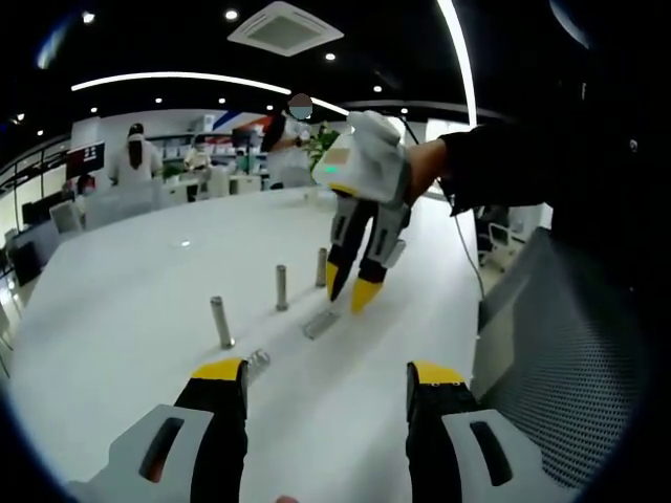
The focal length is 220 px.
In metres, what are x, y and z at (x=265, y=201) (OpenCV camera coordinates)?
(-0.311, -0.268, 0.972)

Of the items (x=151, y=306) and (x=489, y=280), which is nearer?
(x=151, y=306)

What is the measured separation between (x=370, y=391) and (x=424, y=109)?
5.244 metres

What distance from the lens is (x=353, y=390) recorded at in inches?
6.68

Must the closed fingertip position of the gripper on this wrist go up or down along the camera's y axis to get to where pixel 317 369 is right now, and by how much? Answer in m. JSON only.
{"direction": "down", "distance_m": 0.044}

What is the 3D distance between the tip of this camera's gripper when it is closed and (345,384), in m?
0.080

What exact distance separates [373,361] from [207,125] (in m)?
5.256

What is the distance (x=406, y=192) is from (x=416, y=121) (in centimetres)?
522.3

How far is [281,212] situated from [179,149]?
4.484 metres

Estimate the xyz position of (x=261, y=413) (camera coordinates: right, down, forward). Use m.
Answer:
(-0.057, 0.121, 0.139)

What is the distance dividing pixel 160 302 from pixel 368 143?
0.323 m

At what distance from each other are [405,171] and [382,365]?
0.186 meters

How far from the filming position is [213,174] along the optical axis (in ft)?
7.962

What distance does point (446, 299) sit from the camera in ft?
1.033

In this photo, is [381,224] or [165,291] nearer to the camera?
[381,224]

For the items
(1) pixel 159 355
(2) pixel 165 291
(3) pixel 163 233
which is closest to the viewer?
(1) pixel 159 355

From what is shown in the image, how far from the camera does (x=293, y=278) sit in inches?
13.65

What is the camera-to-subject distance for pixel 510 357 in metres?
0.172

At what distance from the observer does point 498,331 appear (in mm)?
232

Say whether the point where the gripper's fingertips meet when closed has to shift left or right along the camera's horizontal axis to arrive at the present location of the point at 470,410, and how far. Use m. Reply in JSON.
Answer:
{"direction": "right", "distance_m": 0.049}

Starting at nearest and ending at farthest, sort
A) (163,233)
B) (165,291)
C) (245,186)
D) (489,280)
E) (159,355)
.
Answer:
1. (159,355)
2. (165,291)
3. (163,233)
4. (489,280)
5. (245,186)

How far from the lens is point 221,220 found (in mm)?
647

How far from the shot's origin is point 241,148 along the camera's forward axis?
11.614 ft

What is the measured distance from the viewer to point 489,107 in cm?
258.3

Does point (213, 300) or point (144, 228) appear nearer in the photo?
point (213, 300)

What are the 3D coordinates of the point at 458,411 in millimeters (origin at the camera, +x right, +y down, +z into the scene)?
(47, 57, 59)

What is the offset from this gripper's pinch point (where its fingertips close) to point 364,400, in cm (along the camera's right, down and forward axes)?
(2.3, 6.0, 4.4)
